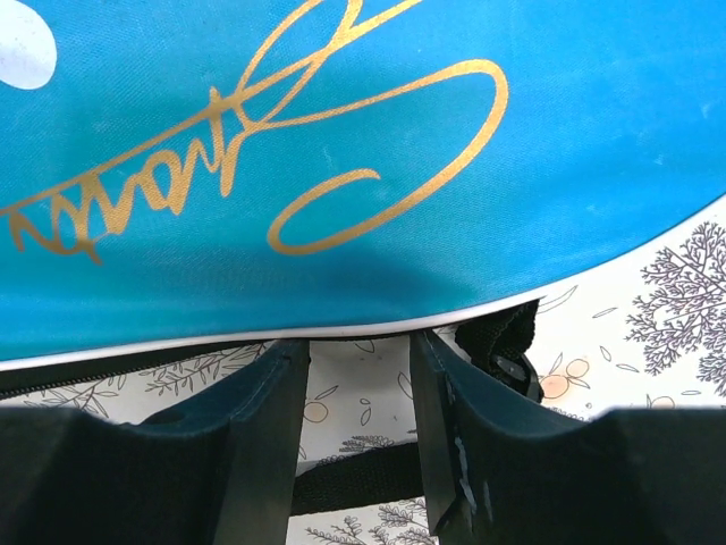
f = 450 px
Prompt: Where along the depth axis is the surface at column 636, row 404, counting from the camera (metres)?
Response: 0.172 m

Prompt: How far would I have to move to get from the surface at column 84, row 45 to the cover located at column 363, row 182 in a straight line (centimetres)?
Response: 6.8 cm

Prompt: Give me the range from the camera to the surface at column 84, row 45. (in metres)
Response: 0.096 m

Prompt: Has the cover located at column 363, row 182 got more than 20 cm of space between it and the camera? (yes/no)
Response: No

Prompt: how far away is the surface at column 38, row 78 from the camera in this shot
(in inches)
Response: 3.8 in

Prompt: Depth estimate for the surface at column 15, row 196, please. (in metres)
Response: 0.108 m

